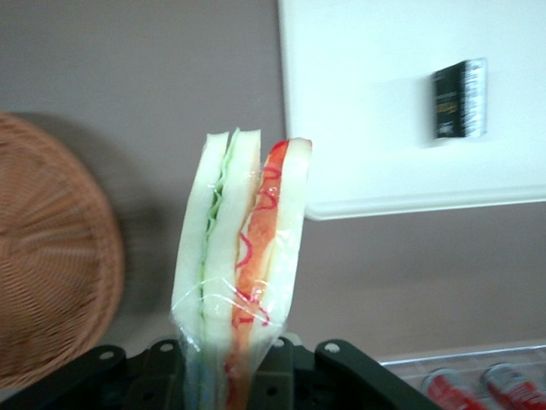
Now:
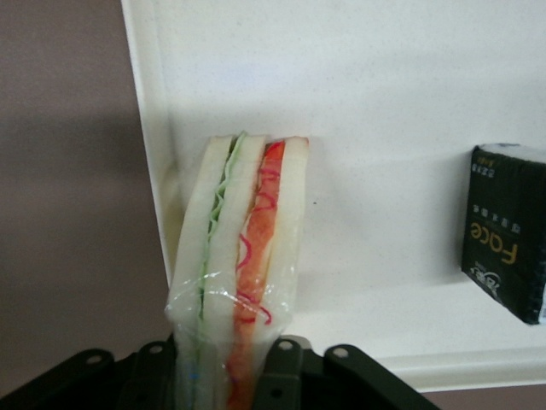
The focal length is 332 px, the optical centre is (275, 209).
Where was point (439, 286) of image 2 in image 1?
[427, 151]
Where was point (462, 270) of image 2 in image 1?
[437, 137]
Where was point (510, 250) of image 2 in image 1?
[455, 107]
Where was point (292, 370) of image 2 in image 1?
on the gripper
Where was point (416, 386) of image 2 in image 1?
[420, 213]
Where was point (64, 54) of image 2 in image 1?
[245, 32]
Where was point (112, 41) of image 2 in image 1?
[267, 26]
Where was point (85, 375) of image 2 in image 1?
on the gripper
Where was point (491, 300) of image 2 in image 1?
[456, 160]
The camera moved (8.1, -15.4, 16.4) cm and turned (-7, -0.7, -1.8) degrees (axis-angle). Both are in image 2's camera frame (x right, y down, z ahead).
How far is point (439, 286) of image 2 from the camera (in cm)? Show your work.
Match in image 1: (427, 151)
Lens distortion: small
Corrected for the turn = (427, 151) rotated by (7, 0.7, 1.8) degrees = (439, 113)
Parallax in y = 113 - 286 = -173 px
Pixels from centre = 113 - 209 = -96 px
Depth = (focal length · move down - pixels from centre · move ahead) / parallax = (332 · (-15.4) - (-96) · 16.4) / (-173) = (-5112.8 - (-1574.4)) / (-173) = -3538.4 / (-173) = 20.5 cm
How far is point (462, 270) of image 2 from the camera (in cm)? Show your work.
Match in image 1: (437, 137)
Lens distortion: small
Corrected for the turn = (437, 137) rotated by (7, 0.7, 1.8) degrees = (451, 98)
Parallax in y = 98 - 270 = -172 px
Pixels from centre = 98 - 209 = -111 px
Depth = (focal length · move down - pixels from centre · move ahead) / parallax = (332 · (-15.4) - (-111) · 16.4) / (-172) = (-5112.8 - (-1820.4)) / (-172) = -3292.4 / (-172) = 19.1 cm
